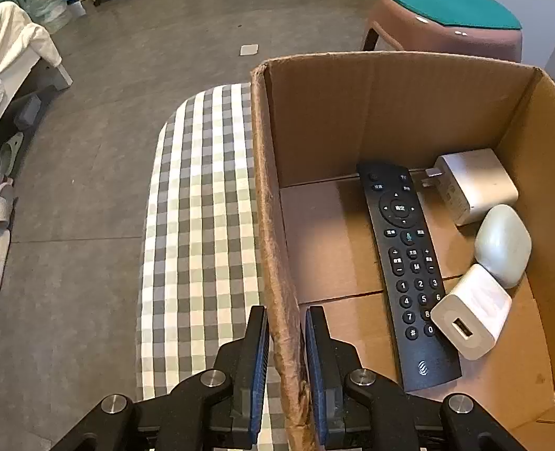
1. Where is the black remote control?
In the cardboard box
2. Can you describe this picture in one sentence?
A black gripper is at the edge of an open cardboard box that holds a black remote control and a few small white objects, with a checked surface beneath and a grey floor around it.
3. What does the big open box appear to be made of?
It appears to be made of brown cardboard.
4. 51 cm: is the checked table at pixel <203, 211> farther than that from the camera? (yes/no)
no
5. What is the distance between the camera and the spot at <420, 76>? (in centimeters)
around 15.1 cm
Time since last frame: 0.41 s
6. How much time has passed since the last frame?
0.41 s have passed since the last frame.
